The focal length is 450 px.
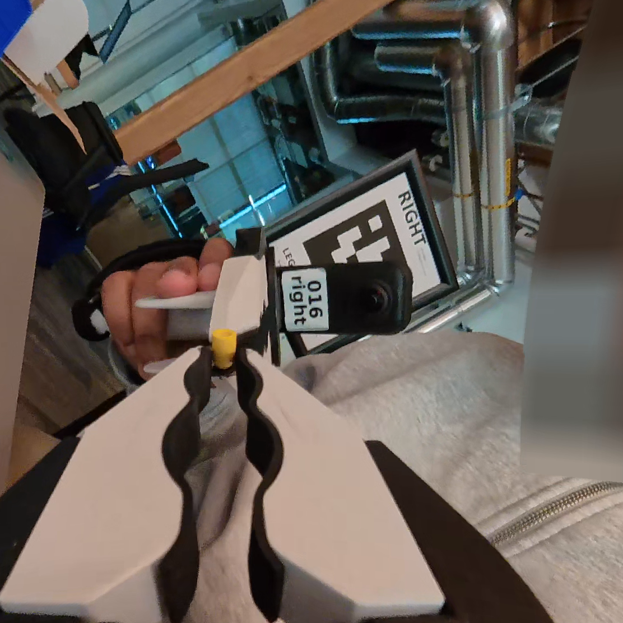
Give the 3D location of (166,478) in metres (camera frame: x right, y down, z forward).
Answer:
(-0.027, 0.031, 0.077)

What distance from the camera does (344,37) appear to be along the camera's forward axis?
4.032 metres

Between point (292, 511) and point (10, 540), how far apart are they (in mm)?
47

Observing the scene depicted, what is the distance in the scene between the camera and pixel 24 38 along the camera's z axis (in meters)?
0.403

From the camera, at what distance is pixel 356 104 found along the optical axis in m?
4.021

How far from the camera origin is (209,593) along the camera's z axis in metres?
0.191

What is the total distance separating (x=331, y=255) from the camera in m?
0.814

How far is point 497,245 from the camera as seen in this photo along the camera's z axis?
3.155 meters

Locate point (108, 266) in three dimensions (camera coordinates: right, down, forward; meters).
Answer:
(-0.153, -0.033, 0.328)

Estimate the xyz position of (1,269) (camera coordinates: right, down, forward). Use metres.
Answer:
(-0.206, -0.028, 0.277)

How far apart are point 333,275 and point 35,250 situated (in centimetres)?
25.9

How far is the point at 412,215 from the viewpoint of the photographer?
33.06 inches

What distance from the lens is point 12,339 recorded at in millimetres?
236

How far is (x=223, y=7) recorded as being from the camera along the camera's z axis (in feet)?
17.166
